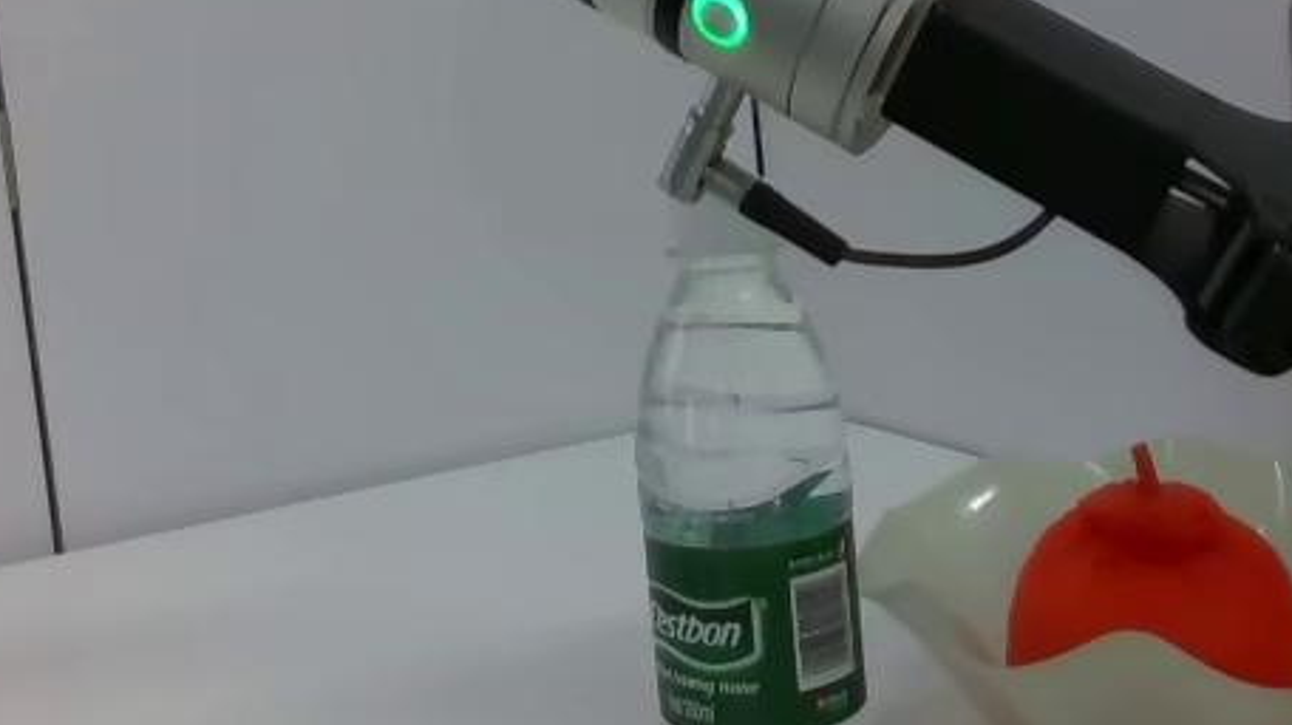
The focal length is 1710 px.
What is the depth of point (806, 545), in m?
0.46
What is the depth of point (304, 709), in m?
0.59
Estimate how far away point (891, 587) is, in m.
0.51
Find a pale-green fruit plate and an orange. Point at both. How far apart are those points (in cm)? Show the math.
Pale-green fruit plate: at (978, 587), depth ≈ 54.9 cm
Orange: at (1157, 593), depth ≈ 49.1 cm
Gap in the image plane ≈ 4.3 cm
Depth gap = 54.9 - 49.1 = 5.8 cm
Distance = √(gap in the image plane² + depth gap²) = √(4.3² + 5.8²) = 7.2 cm
